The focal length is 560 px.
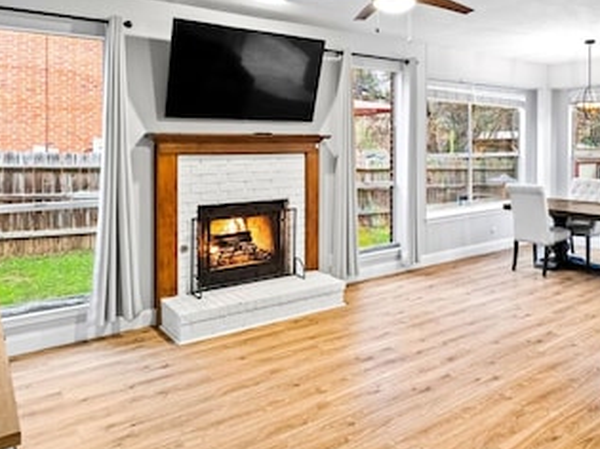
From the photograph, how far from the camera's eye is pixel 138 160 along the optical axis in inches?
179

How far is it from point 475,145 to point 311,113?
2756mm

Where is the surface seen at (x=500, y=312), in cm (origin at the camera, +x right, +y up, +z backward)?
(170, -74, -462)

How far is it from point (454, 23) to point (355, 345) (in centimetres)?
301

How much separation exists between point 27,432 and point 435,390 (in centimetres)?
216

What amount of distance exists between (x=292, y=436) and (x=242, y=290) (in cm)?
200

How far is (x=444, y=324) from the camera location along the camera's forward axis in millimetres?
4427

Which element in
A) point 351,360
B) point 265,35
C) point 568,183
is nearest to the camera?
point 351,360

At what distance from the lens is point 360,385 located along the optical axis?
3.46 m

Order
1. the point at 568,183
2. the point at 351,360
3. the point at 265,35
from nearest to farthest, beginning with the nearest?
the point at 351,360, the point at 265,35, the point at 568,183

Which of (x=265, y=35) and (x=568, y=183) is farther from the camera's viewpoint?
(x=568, y=183)

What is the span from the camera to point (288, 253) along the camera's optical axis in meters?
5.27

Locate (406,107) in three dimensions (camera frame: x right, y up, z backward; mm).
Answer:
(1201, 1309, -5977)

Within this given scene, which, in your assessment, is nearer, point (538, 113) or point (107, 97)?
point (107, 97)

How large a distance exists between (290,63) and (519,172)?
13.7 ft

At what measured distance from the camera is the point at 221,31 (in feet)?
14.5

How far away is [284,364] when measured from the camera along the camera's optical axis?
3832 millimetres

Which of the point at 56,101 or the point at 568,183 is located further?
the point at 568,183

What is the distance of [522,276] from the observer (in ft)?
18.8

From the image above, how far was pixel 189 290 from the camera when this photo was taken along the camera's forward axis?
4785 mm

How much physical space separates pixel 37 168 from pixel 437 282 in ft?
12.1

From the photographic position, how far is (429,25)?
503 centimetres

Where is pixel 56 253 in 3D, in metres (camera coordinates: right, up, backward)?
(-1.78, -0.19, -4.53)
